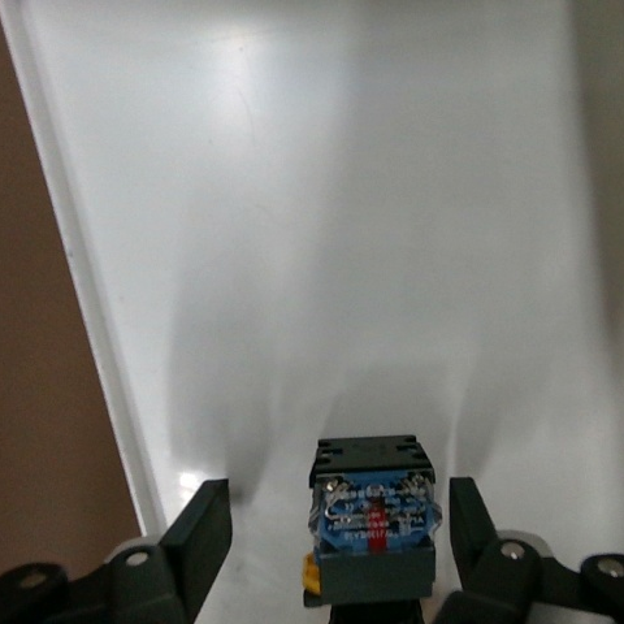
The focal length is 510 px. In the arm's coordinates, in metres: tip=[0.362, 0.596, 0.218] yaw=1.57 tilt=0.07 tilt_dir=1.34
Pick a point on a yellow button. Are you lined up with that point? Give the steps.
Yellow button: pixel (311, 575)
Where the gripper would land: (339, 497)
Gap right in the picture ≈ -0.008 m
Gap up in the picture ≈ -0.007 m
Picture right, in the arm's axes = (cos(yaw), sin(yaw)) = (cos(1.57), sin(1.57)) = (0.001, 1.000)
Picture up, in the arm's axes = (-sin(yaw), cos(yaw)) = (-1.000, 0.001)
Move = gap right * picture right + gap up * picture up = -0.008 * (0.001, 1.000) + (-0.007) * (-1.000, 0.001) = (0.007, -0.008) m
New position = tip + move = (0.362, 0.596) + (0.007, -0.008) = (0.369, 0.588) m
Length of the move = sqrt(0.007^2 + (-0.008)^2) = 0.011 m
Lined up (within 0.02 m)? 0.011 < 0.02, so yes
